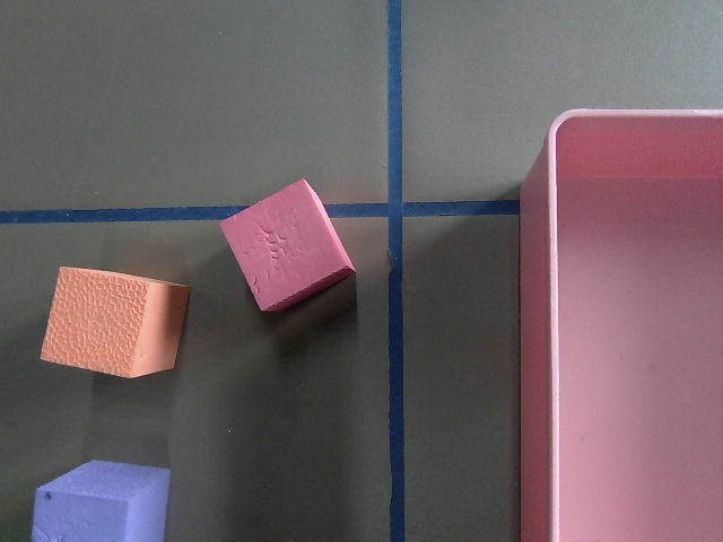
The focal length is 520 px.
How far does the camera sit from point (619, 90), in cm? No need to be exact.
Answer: It's roughly 37 cm from the lens.
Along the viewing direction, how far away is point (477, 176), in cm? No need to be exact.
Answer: 37 cm or so.
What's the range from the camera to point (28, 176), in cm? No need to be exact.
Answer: I'd say 40 cm.
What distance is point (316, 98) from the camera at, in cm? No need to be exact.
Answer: 38 cm from the camera.
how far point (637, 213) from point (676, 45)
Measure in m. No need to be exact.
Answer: 0.12 m
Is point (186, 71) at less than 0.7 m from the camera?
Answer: Yes
